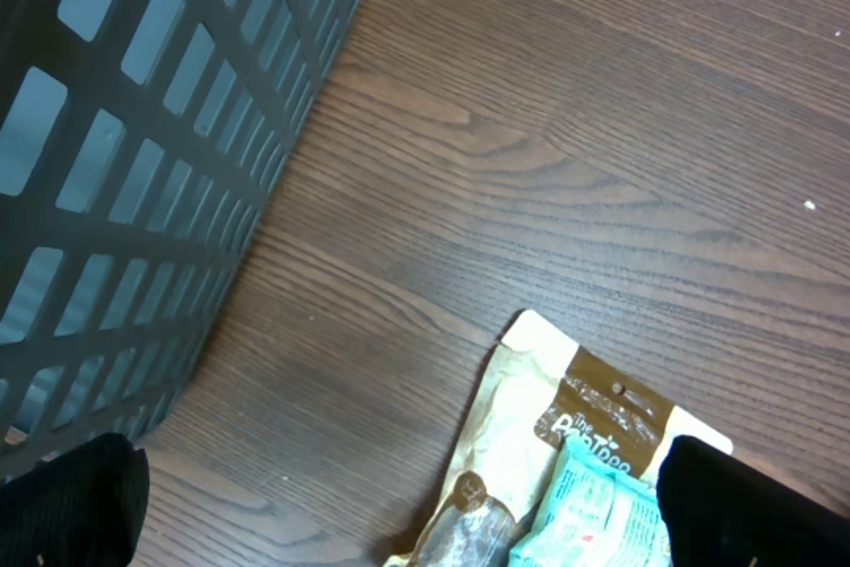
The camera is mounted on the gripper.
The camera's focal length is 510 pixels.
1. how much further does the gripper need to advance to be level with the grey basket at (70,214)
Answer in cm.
Around 6.0 cm to go.
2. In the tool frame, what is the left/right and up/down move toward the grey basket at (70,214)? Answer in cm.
Go 8.4 cm to the left and 2.9 cm up.
